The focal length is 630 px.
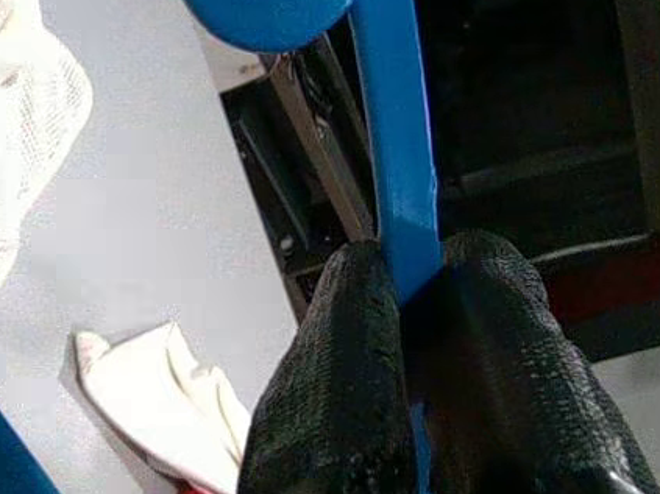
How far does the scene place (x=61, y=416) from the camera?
303mm

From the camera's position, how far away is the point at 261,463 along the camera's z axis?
6.4 centimetres

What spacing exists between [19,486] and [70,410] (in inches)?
9.06

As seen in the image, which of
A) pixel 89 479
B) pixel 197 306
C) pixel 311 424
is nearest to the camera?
pixel 311 424

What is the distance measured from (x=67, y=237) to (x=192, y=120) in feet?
0.81

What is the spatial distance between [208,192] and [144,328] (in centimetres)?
18.6

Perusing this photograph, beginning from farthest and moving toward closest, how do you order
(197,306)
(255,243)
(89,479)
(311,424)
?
(255,243) > (197,306) > (89,479) > (311,424)

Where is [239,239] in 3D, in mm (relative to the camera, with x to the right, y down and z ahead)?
(-86, -8, 593)

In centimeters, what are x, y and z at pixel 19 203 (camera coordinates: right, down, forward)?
(-15.1, -2.2, 30.8)

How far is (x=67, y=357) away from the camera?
0.32m

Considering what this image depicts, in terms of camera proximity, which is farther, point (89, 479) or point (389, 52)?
point (89, 479)

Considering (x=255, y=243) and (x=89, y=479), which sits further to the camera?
(x=255, y=243)

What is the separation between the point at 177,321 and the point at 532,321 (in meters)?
0.39

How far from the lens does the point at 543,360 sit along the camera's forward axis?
64 mm

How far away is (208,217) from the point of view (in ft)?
1.75

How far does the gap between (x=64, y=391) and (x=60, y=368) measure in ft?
0.04

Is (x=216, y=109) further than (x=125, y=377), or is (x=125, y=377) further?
(x=216, y=109)

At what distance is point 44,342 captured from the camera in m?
0.30

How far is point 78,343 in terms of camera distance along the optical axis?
325mm

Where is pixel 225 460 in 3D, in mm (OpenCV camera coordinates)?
(-63, 127, 387)

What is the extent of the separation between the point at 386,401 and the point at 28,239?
29.1 cm

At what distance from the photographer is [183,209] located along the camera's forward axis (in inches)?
19.29

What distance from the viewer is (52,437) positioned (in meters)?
0.29
